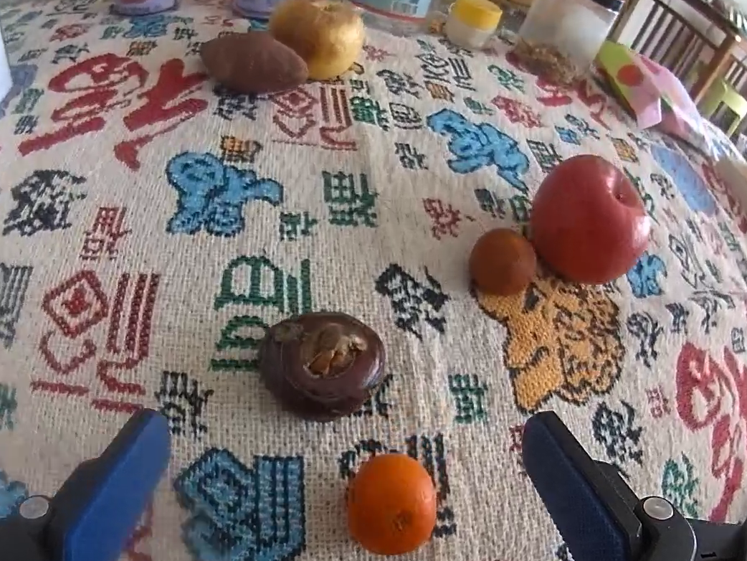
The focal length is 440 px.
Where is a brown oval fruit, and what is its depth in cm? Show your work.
Location: (320, 363)
Edge pixels: (259, 370), (385, 362)
Apparent size = sqrt((385 - 259)^2 + (370 - 362)^2) = 126 px
Physical size: about 4.3 cm
Distance from the camera = focal length * physical size / apparent size = 440 * 4.3 / 126 = 15.0 cm
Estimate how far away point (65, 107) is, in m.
0.217
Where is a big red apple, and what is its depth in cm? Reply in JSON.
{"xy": [591, 224], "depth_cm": 18.2}
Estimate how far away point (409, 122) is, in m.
0.264
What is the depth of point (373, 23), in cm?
34.0
